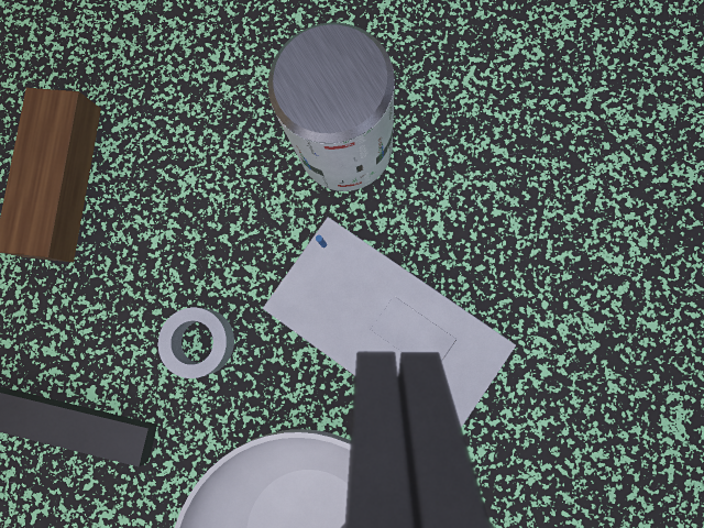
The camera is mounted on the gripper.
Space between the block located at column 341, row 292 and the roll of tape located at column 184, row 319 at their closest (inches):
1.3
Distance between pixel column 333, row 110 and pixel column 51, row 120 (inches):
9.6
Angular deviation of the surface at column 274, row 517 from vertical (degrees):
90
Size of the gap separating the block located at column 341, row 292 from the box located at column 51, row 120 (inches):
6.5
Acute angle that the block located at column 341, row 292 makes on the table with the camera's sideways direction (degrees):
35
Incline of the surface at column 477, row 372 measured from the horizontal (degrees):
0
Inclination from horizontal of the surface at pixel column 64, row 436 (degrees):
0
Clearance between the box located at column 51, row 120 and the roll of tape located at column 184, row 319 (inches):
3.9
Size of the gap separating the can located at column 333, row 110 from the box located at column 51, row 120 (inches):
6.7
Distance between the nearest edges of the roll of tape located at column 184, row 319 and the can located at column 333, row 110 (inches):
5.0
